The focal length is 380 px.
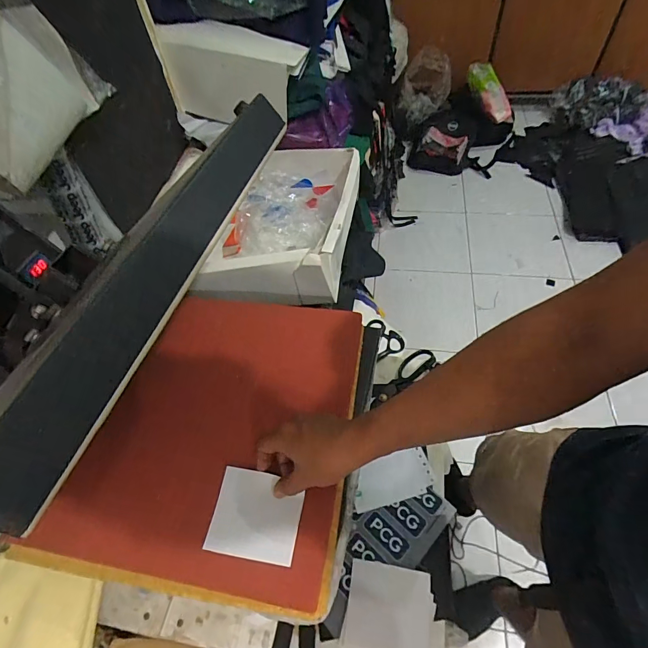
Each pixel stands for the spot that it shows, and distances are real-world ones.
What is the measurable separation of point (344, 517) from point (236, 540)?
0.401ft

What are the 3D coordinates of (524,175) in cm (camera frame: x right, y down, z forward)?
(101.9, -75.5, 195.2)

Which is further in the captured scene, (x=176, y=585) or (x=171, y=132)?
(x=171, y=132)

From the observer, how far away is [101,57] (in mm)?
752

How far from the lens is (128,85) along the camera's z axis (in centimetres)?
79.5

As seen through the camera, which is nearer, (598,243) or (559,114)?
(598,243)

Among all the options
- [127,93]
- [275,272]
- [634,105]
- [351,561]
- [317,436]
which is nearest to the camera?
[317,436]

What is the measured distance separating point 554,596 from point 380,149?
4.422 feet

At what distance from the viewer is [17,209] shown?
2.172 ft

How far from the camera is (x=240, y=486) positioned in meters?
0.45

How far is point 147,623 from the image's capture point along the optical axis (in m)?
0.51

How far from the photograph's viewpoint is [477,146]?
2.03m

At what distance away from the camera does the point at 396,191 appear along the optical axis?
70.23 inches

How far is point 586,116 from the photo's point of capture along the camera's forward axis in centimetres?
209.5

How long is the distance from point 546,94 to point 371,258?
192.7 centimetres

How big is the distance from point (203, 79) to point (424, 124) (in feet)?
4.88

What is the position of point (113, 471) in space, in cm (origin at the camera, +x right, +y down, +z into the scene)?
(-26.6, 18.5, 48.4)

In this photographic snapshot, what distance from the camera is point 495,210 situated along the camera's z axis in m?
1.82

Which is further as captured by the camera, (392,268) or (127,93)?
(392,268)

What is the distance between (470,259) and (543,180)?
0.70 m

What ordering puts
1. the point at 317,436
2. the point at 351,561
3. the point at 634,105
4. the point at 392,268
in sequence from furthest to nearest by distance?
1. the point at 634,105
2. the point at 392,268
3. the point at 351,561
4. the point at 317,436

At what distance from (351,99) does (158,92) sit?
0.49 meters

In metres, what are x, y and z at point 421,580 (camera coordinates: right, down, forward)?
(0.128, 0.335, 0.502)
